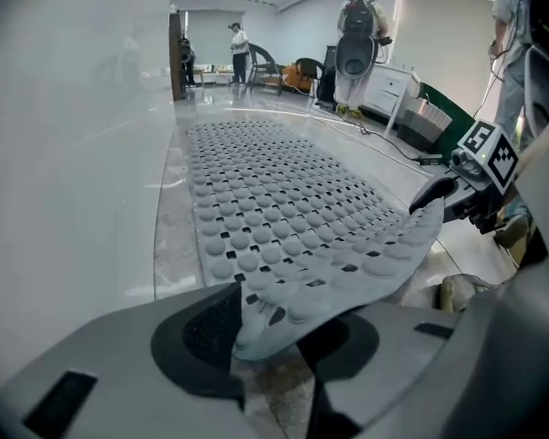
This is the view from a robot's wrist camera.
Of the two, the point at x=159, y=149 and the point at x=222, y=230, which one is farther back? the point at x=159, y=149
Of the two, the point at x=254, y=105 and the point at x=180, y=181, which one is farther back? the point at x=254, y=105
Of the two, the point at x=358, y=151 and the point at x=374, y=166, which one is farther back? the point at x=358, y=151
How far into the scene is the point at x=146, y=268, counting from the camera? approximately 12.4 centimeters
